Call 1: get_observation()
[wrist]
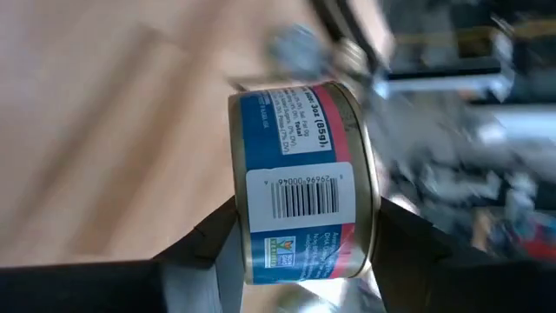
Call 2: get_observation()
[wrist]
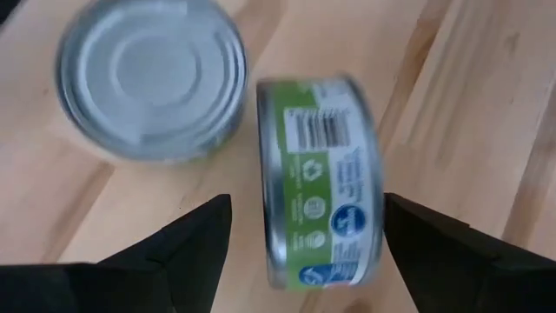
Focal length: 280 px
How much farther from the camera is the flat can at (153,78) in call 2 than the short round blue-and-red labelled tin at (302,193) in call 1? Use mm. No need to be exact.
49
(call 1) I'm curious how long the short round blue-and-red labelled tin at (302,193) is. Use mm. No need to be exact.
65
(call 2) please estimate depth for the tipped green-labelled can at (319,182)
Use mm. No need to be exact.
78
